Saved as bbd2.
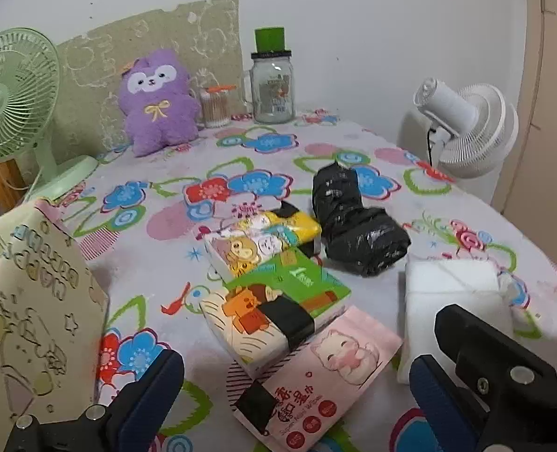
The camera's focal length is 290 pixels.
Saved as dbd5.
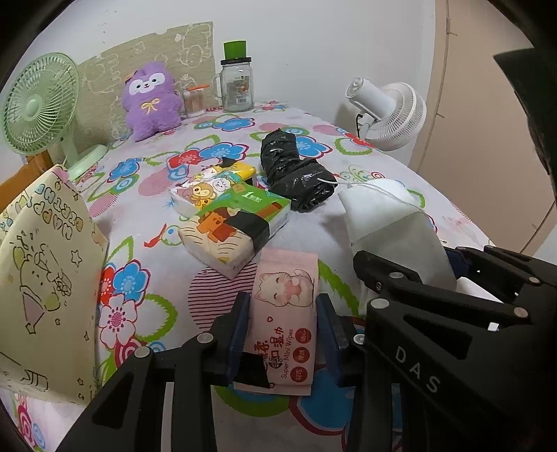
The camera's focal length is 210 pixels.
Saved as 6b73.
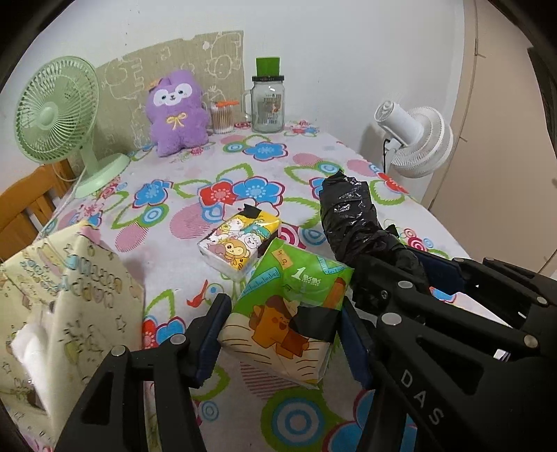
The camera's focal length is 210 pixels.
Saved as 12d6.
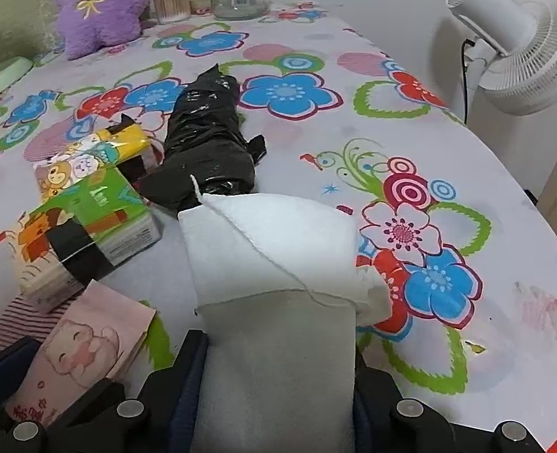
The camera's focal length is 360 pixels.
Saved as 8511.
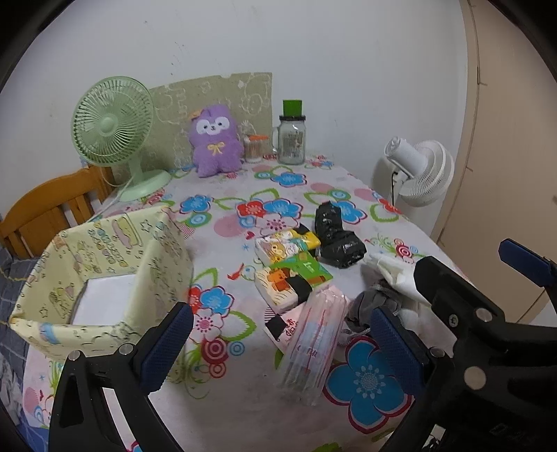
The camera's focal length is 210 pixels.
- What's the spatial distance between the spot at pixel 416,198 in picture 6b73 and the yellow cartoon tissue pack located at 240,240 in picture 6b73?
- 129.4 cm
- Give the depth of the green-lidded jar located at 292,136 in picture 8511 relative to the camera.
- 51.8 cm
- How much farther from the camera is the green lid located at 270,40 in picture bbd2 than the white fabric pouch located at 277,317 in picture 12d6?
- 33.6 cm
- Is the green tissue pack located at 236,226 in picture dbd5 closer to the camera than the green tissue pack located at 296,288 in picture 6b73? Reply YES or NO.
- NO
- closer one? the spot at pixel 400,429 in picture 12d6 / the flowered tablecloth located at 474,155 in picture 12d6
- The spot at pixel 400,429 in picture 12d6
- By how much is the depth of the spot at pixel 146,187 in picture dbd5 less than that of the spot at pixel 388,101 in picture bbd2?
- 48.2 cm
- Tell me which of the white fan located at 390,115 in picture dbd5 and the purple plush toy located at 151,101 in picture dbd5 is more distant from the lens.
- The white fan
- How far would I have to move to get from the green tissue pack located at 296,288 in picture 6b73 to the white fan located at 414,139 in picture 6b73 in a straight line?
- 70.5 cm
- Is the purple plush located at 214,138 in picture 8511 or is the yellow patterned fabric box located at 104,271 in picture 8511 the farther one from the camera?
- The purple plush
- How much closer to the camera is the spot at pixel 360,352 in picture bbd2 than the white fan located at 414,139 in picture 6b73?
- 40.3 cm
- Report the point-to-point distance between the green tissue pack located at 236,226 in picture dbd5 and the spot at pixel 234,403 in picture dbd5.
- 10.7 cm
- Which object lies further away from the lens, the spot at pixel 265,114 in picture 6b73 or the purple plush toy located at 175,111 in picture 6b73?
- The spot at pixel 265,114 in picture 6b73
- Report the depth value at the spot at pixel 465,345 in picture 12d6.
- 12.3 cm
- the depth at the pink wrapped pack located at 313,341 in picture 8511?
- 16.1 cm
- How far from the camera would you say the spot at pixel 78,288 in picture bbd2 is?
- 14.5 cm
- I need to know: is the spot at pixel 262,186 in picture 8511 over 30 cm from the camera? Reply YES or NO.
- YES
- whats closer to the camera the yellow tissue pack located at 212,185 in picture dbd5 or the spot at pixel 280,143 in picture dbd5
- The yellow tissue pack located at 212,185 in picture dbd5
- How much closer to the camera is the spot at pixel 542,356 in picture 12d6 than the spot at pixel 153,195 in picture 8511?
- 34.2 cm
